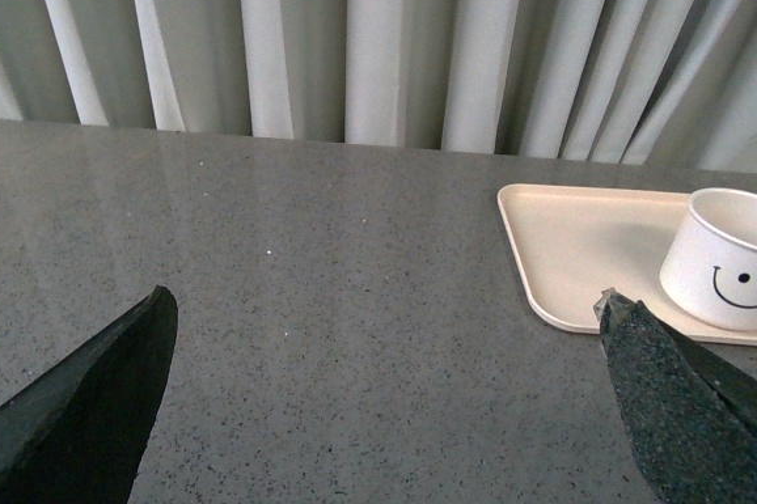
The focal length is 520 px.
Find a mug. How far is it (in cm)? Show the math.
Location: (709, 271)
Edge pixels: (708, 189), (708, 321)
Span in the image = 321 - 189 = 132 px
Real span ≈ 10.9 cm
Distance from the camera = focal length · real span / span in the image = 520 · 10.9 / 132 = 42.9 cm
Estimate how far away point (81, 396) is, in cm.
7.0
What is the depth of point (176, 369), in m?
0.38
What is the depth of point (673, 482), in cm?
8.0
